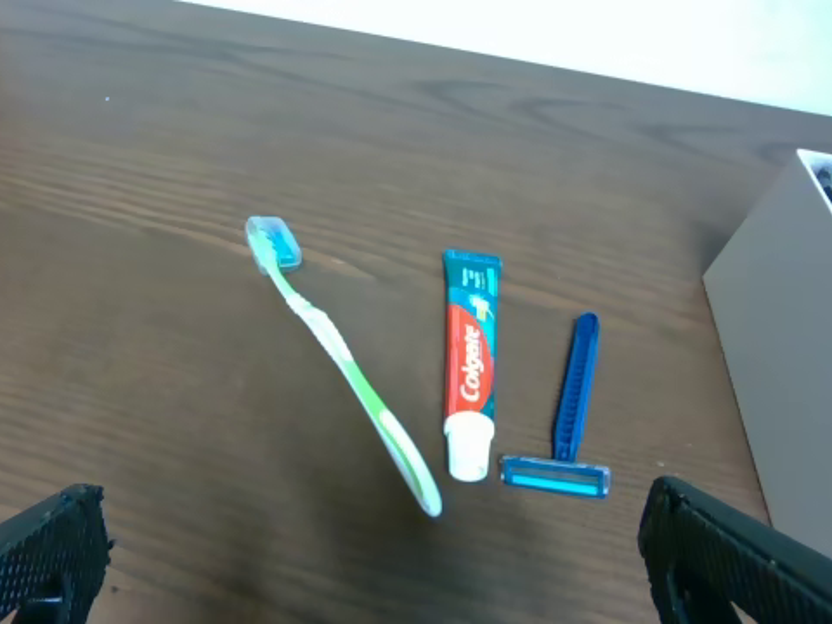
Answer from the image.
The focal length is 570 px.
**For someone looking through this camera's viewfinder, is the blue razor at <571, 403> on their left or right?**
right

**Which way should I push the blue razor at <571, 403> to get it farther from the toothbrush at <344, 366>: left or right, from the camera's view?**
right

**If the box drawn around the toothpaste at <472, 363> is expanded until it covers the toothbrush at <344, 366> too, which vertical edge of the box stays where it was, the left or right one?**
right

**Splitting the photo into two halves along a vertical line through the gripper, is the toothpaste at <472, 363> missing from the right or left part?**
left

